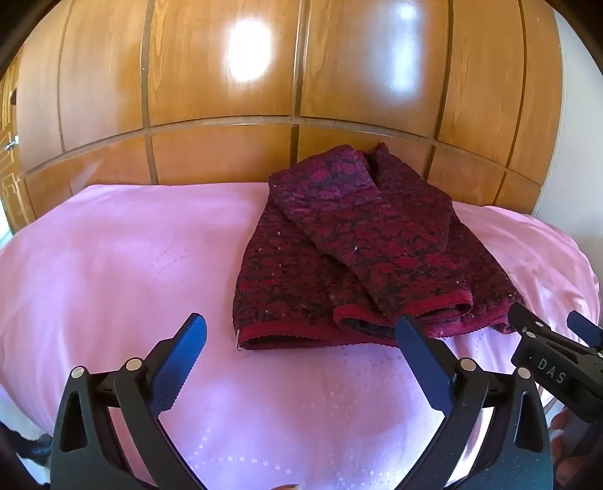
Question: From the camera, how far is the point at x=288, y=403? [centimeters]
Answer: Around 16.3 centimeters.

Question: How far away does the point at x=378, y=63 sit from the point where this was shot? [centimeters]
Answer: Around 44.9 centimeters.

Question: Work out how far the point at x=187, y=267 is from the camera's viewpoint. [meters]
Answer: Its depth is about 0.263 meters.

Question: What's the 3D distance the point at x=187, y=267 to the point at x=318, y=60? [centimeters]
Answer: It's about 57.3 centimeters.

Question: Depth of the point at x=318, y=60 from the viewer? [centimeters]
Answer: Around 44.9 centimeters.

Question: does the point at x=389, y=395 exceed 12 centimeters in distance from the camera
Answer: yes

